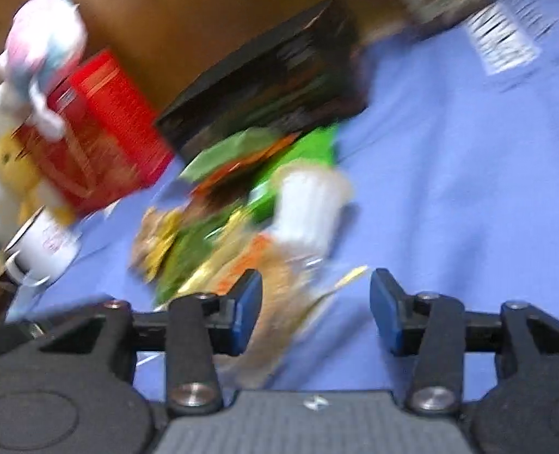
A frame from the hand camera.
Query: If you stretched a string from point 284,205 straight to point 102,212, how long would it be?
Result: approx. 46.8 cm
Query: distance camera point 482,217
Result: approx. 16.5 cm
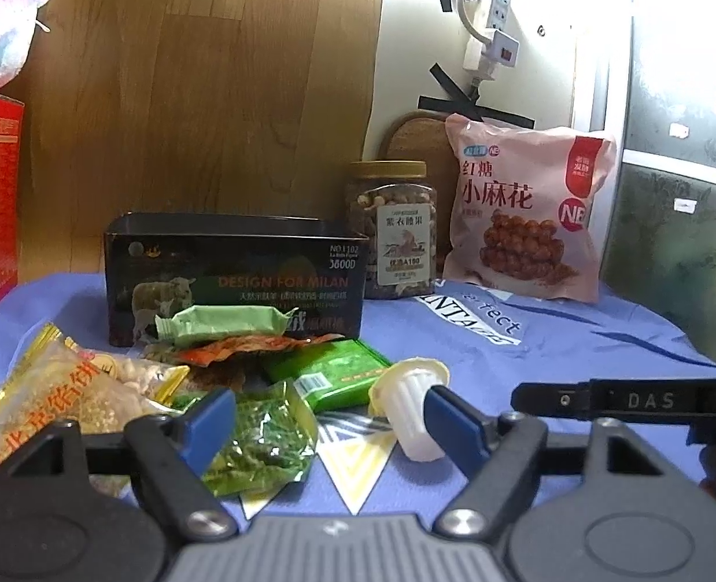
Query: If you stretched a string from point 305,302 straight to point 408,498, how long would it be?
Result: approx. 18.4 cm
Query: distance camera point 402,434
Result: approx. 21.6 cm
